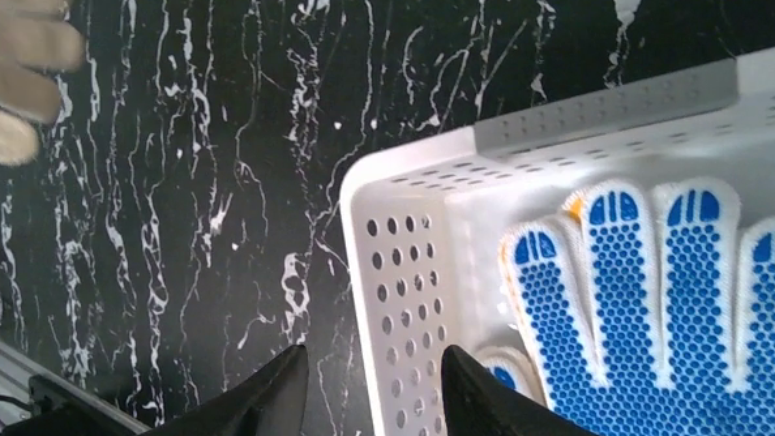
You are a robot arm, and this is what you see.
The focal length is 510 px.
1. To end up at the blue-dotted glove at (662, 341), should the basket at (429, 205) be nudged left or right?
right
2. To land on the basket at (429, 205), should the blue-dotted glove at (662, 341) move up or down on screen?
up
